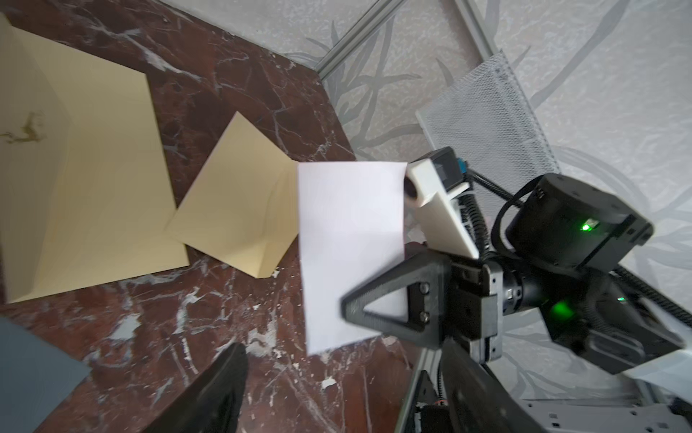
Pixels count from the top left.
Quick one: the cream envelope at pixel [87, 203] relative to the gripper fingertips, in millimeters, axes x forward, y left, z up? (110, 218, 60)
